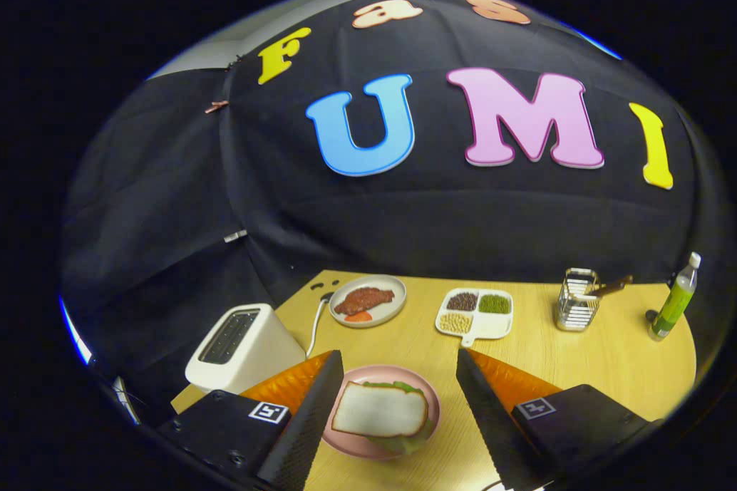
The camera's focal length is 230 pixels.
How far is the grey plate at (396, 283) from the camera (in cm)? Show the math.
True size ≈ 19.6 cm
Edges: (331, 314), (406, 289)
Size in the image = √((406 − 331)² + (314 − 289)²) = 79 px
Depth = focal length × true size / size in the image = 230 × 19.6 / 79 = 57.1 cm
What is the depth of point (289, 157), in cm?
61.0
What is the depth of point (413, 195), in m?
0.549
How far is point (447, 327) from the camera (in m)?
0.437
